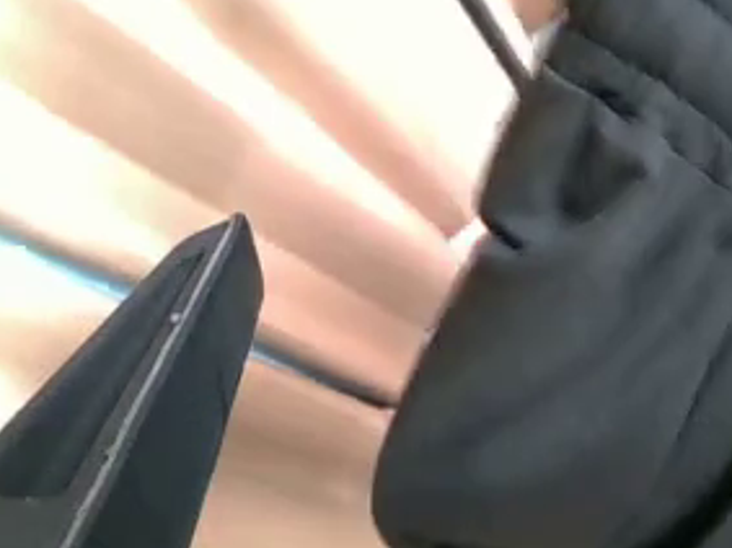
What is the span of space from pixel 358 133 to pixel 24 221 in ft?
1.630

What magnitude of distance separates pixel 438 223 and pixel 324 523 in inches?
19.20

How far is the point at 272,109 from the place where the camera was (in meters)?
0.970

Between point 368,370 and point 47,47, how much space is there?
56.7cm

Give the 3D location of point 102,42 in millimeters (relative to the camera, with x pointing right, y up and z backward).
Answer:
(-220, 199, -773)

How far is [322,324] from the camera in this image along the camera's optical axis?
1056mm

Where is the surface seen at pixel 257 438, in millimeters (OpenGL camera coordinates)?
(-128, -203, -1080)

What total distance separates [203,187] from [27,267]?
0.745ft

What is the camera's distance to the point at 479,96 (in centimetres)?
131.7

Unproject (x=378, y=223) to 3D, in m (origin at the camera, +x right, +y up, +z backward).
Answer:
(0.022, 0.067, -1.136)

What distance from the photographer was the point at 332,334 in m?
1.078

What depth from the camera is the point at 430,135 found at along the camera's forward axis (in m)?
1.194

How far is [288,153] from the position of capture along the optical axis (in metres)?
0.975

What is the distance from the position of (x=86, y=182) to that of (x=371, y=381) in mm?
485

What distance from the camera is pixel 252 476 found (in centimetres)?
107.3

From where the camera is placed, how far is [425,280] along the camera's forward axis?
126.0 cm

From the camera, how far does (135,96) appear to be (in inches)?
32.39
